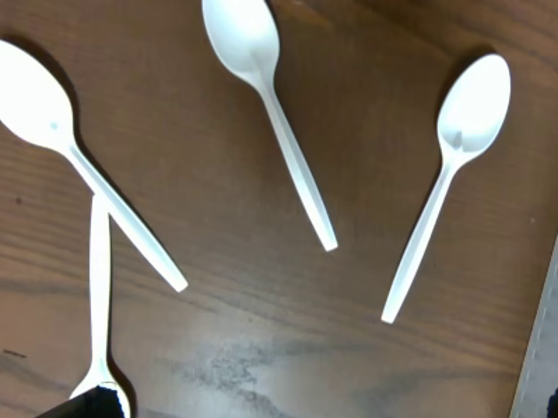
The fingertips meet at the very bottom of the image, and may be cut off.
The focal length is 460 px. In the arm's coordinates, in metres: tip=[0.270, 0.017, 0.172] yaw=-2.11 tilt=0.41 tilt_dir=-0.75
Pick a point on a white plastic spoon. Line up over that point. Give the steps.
White plastic spoon: at (21, 90)
Spot straight below the gripper: (303, 289)
Error right in the picture: about -0.156 m
Error up in the picture: about 0.112 m
Picture right, in the arm's axes = (cos(yaw), sin(yaw)) = (cos(-2.11), sin(-2.11)) = (-0.513, -0.858)
Picture up, in the arm's axes = (-sin(yaw), cos(yaw)) = (0.858, -0.513)
Move = error right * picture right + error up * picture up = -0.156 * (-0.513, -0.858) + 0.112 * (0.858, -0.513) = (0.176, 0.076) m
Target = tip + move = (0.270, 0.017) + (0.176, 0.076) = (0.446, 0.093) m
Length of the move = sqrt(0.176^2 + 0.076^2) = 0.192 m
Lined up to begin with (within 0.02 m)? 0.192 >= 0.02, so no
